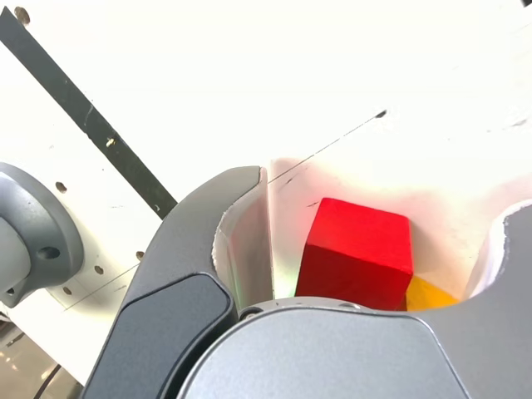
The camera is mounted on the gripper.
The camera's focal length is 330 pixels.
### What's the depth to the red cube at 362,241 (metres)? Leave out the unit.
0.126

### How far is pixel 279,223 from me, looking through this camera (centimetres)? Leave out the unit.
17.3

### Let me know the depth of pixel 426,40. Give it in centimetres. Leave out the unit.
11.5

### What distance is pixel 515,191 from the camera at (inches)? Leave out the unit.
5.0

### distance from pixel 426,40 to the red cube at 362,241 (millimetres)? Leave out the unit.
77

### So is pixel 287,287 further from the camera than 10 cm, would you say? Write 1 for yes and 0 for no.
1

